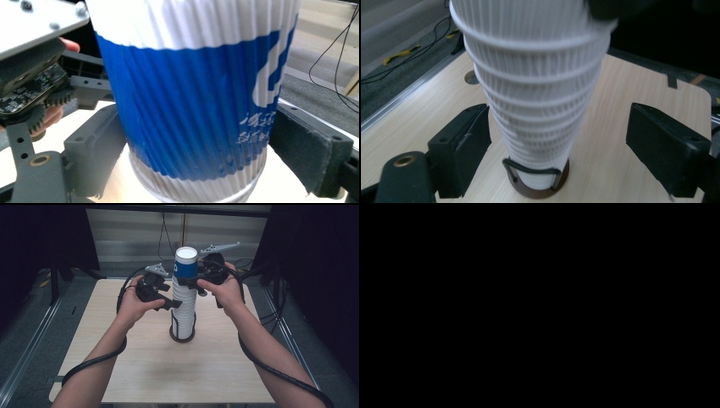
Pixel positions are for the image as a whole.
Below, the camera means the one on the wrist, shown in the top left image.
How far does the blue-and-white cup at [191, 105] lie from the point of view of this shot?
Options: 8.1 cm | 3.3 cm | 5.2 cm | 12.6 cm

5.2 cm

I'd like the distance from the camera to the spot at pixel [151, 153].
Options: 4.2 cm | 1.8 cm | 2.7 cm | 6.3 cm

6.3 cm

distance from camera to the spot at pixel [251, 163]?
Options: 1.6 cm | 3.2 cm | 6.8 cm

6.8 cm

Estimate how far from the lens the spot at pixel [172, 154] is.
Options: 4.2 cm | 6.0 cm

6.0 cm

